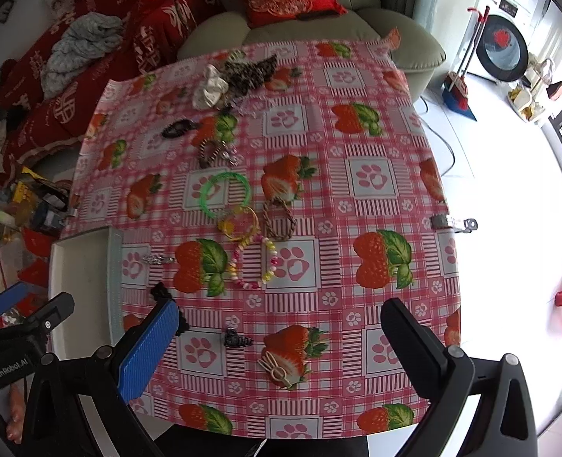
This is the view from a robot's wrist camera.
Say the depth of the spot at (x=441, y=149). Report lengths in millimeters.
Approx. 970 millimeters.
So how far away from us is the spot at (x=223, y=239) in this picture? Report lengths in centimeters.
Approx. 33.0 centimeters.
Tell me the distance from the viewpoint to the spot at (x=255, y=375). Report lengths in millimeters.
Approx. 268 millimeters.
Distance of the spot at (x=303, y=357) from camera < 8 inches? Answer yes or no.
No.
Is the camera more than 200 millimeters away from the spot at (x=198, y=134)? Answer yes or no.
Yes.
